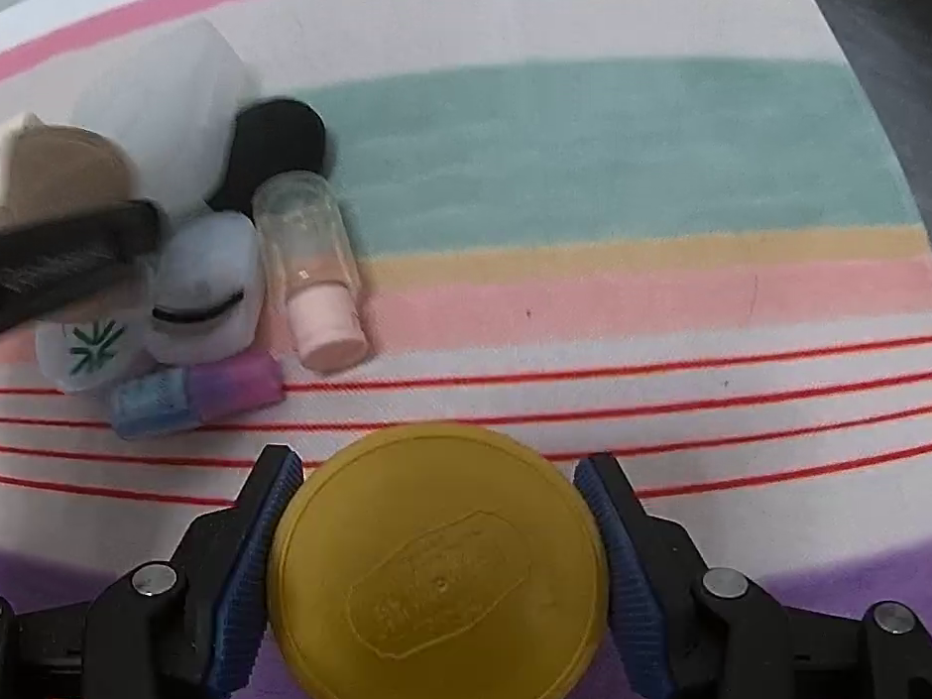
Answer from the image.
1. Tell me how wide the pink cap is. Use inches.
About 0.8 inches.
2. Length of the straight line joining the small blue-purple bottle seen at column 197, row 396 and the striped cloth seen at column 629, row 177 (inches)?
About 6.3 inches.
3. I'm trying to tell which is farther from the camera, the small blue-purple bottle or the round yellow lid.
The small blue-purple bottle.
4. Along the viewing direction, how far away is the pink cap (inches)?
About 7.0 inches.
